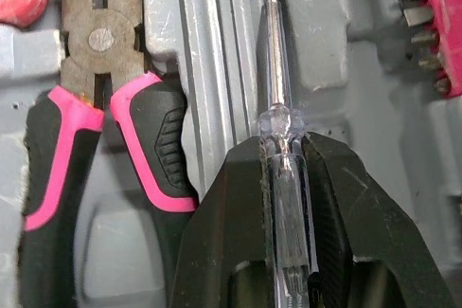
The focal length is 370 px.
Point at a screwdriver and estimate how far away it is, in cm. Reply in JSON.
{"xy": [291, 250], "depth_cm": 8.5}
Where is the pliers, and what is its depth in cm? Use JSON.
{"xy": [101, 9], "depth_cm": 11.6}
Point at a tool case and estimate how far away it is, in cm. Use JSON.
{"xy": [434, 149], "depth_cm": 11.5}
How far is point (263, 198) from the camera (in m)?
0.07
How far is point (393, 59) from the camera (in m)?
0.12
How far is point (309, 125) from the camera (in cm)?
12.1
